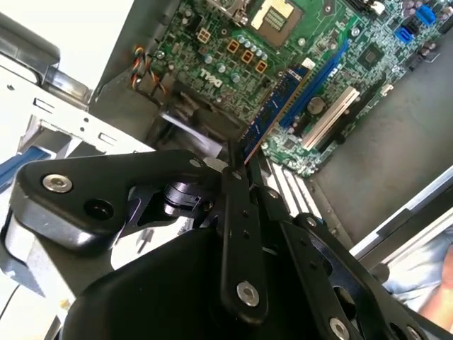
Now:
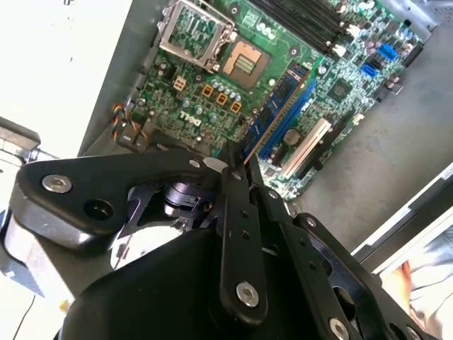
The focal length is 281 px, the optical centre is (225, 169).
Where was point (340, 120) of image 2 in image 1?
[368, 90]
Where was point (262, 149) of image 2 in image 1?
[284, 118]
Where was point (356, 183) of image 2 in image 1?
[384, 154]
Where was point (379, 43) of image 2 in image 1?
[420, 3]
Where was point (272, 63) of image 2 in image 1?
[303, 20]
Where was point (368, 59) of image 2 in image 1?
[405, 22]
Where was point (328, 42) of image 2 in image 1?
[365, 0]
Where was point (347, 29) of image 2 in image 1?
out of view
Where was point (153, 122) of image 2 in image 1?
[172, 76]
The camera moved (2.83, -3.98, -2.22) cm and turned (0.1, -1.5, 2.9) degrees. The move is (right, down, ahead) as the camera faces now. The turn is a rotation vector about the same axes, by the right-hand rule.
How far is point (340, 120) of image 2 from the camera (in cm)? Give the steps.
Match in image 1: (368, 90)
Lens distortion: small
Corrected for the turn = (368, 90) rotated by (-0.1, 1.5, -2.9) degrees = (373, 82)
Disparity in y = 82 − 120 = -38 px
Pixels from centre = 82 − 169 = -87 px
Depth = (focal length × move down − pixels from centre × move ahead) ÷ disparity = (281 × (-3.98) − (-87) × (-2.22)) ÷ (-38) = (-1118.38 − 193.14) ÷ (-38) = -1311.52 ÷ (-38) = 34.5 cm
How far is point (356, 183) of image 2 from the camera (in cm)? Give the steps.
Match in image 1: (384, 154)
Lens distortion: small
Corrected for the turn = (384, 154) rotated by (-0.1, 1.5, -2.9) degrees = (393, 146)
Disparity in x = 393 − 356 = 37 px
Pixels from centre = 393 − 225 = 168 px
Depth = (focal length × move right − pixels from centre × move ahead) ÷ disparity = (281 × 2.83 − 168 × (-2.22)) ÷ 37 = (795.23 − (-372.96)) ÷ 37 = 1168.19 ÷ 37 = 31.6 cm
